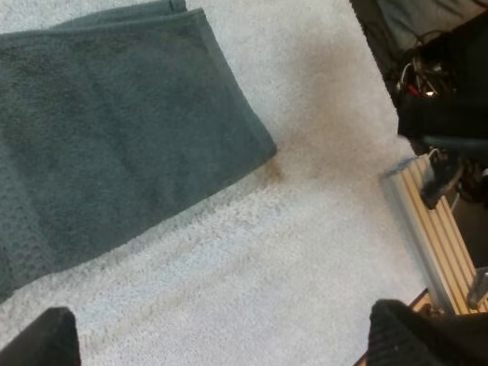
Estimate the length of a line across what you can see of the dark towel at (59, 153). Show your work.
Actual size ≈ 15.2 cm
Opposite edges: (2, 35), (106, 250)
Size in the image = √((106 - 2)² + (250 - 35)²) = 239 px
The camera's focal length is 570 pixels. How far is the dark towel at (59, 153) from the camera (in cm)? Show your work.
Depth = focal length × actual size / size in the image = 570 × 15.2 / 239 = 36.3 cm
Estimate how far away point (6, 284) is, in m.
0.321
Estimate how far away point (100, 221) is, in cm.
37.2
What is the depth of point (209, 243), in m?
0.428
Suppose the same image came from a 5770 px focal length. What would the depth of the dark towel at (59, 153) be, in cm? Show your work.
Depth = focal length × actual size / size in the image = 5770 × 15.2 / 239 = 367.0 cm
